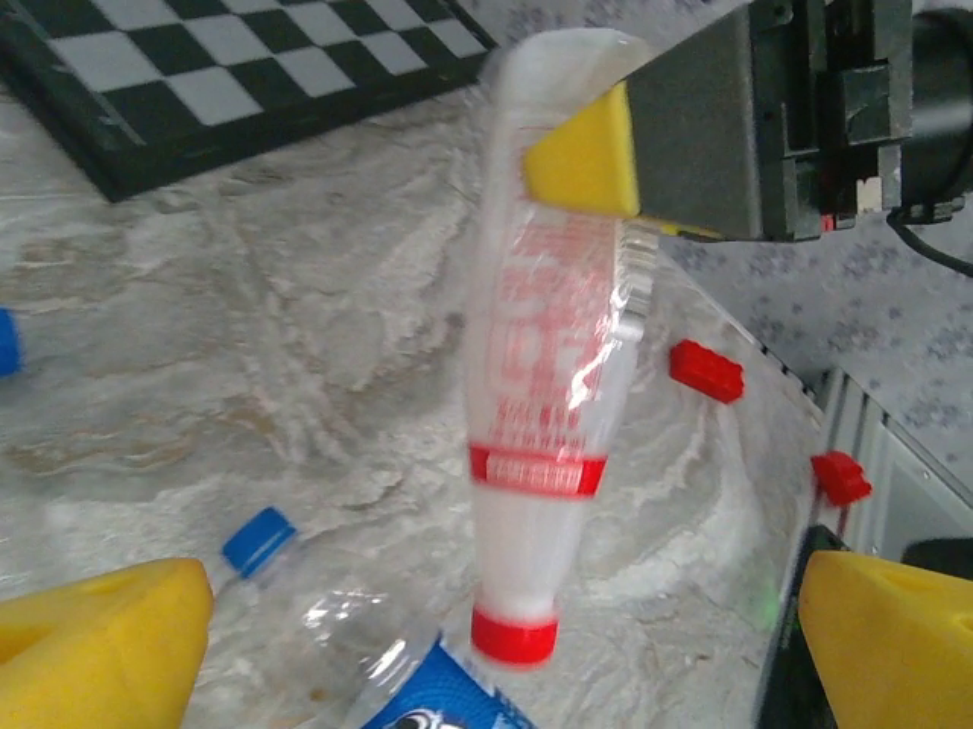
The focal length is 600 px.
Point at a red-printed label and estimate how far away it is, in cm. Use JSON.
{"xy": [525, 471], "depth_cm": 18.8}
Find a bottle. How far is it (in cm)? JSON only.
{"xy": [345, 652], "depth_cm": 29.2}
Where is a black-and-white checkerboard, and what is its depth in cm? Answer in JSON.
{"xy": [137, 76], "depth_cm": 34.3}
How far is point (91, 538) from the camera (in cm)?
26.5
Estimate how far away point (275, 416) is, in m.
0.330
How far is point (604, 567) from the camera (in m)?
0.383
